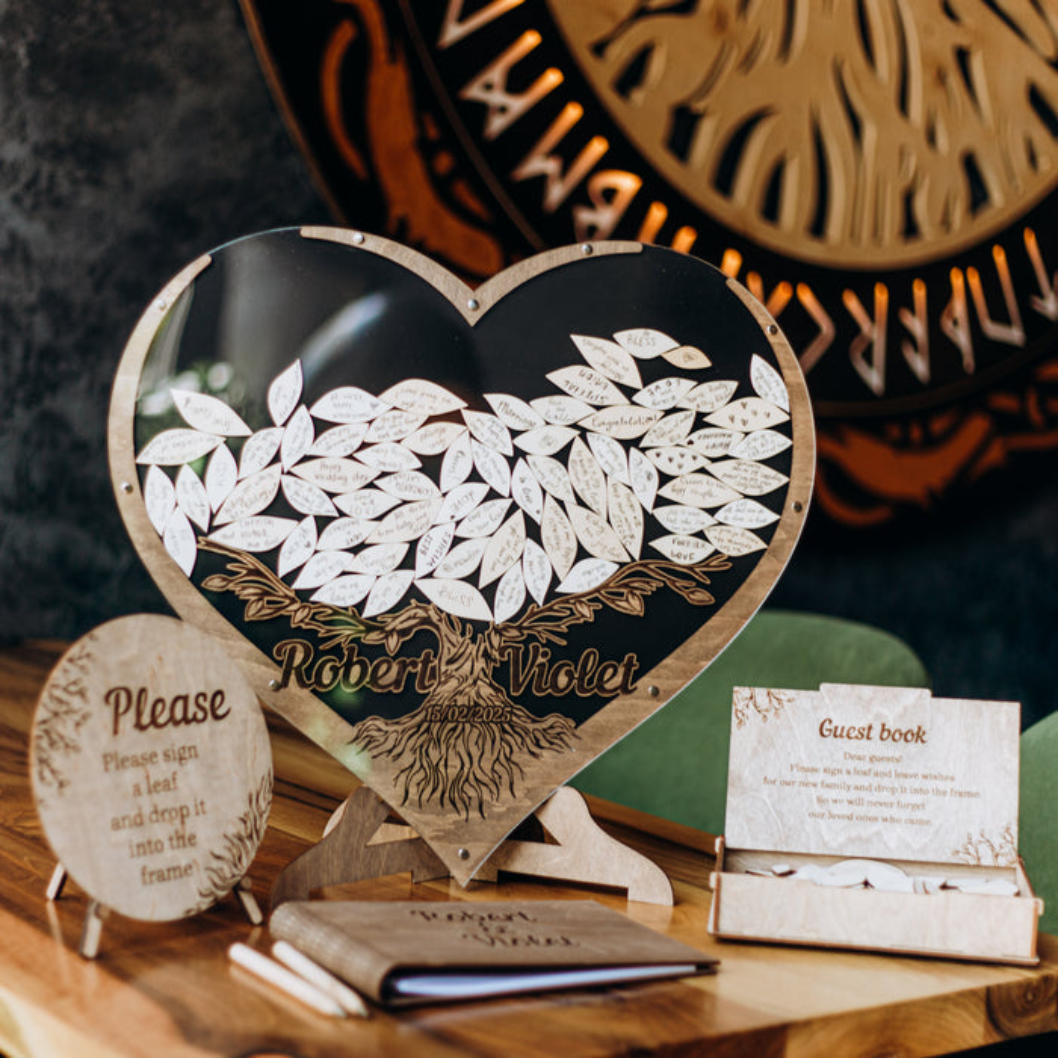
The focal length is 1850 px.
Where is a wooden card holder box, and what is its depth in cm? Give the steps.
Location: (875, 824)
Edges: (730, 788), (1023, 866)
Size in the image = √((1023 − 730)² + (866 − 788)²) = 303 px
Physical size ≈ 17.7 cm
Distance = focal length × physical size ÷ size in the image = 1850 × 17.7 ÷ 303 = 108.1 cm
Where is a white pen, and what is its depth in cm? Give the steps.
Location: (283, 980)
Edges: (228, 948), (343, 1016)
Size in the image = √((343 − 228)² + (1016 − 948)²) = 134 px
Physical size ≈ 6.8 cm
Distance = focal length × physical size ÷ size in the image = 1850 × 6.8 ÷ 134 = 93.9 cm
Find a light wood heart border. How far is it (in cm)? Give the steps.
Location: (321, 717)
Edges: (115, 475), (738, 626)
Size in the image = √((738 − 115)² + (626 − 475)²) = 641 px
Physical size ≈ 38.9 cm
Distance = focal length × physical size ÷ size in the image = 1850 × 38.9 ÷ 641 = 112.3 cm
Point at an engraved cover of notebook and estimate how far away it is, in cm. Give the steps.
Location: (472, 940)
Edges: (272, 934), (714, 959)
Size in the image = √((714 − 272)² + (959 − 934)²) = 443 px
Physical size ≈ 23.1 cm
Distance = focal length × physical size ÷ size in the image = 1850 × 23.1 ÷ 443 = 96.5 cm
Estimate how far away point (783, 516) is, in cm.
114.0
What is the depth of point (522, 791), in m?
1.118
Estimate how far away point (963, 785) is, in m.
1.076
